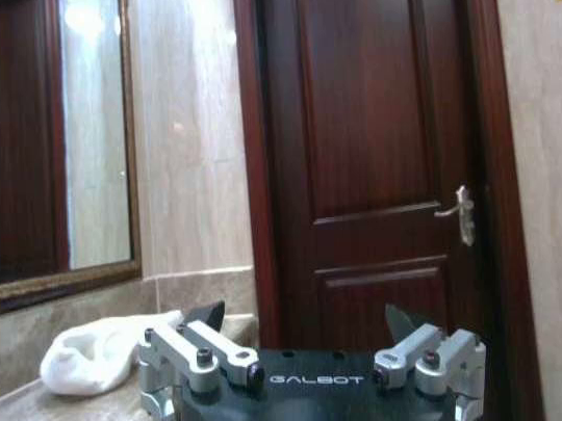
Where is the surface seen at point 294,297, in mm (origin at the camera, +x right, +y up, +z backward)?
(46, -239, -1252)

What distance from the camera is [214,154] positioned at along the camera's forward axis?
4.044 ft

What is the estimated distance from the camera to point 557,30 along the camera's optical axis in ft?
3.238

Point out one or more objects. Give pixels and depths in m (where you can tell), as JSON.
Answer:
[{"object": "towel", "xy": [102, 356], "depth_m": 0.705}, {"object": "mirror", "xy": [46, 123]}]

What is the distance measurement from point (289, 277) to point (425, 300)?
472 millimetres

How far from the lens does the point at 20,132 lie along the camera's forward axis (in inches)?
59.64

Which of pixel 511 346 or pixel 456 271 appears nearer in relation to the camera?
pixel 511 346

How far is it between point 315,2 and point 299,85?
0.243 metres

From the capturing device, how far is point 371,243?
3.918 feet

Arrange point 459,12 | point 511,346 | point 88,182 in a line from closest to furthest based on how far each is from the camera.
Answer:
point 511,346
point 459,12
point 88,182

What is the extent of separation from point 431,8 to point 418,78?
7.35 inches

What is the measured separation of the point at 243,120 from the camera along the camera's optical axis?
3.872 feet

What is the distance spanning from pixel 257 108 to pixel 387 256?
1.946ft

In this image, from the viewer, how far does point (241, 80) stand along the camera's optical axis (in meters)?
1.186

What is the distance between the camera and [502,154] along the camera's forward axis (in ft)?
3.267

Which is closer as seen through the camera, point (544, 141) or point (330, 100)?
point (544, 141)

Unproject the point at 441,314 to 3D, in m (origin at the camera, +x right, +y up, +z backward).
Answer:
(0.538, -0.261, -1.134)

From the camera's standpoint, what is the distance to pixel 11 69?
5.041ft
